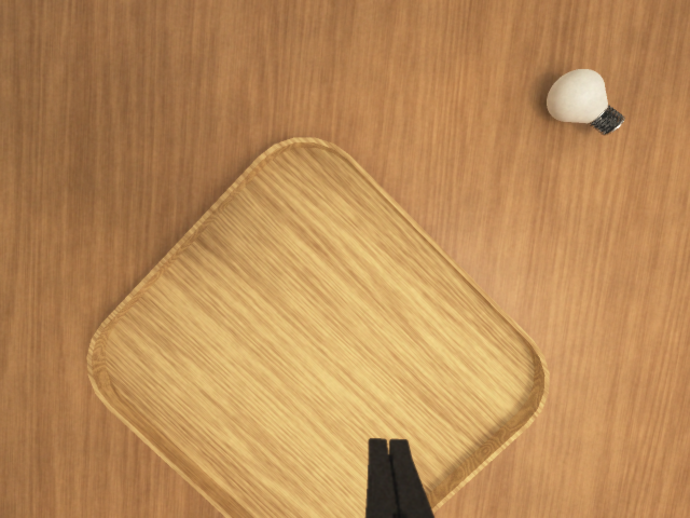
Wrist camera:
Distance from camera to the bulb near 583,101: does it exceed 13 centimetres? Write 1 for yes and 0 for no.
1

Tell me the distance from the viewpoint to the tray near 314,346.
22.7 centimetres.

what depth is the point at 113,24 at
21.5 centimetres.

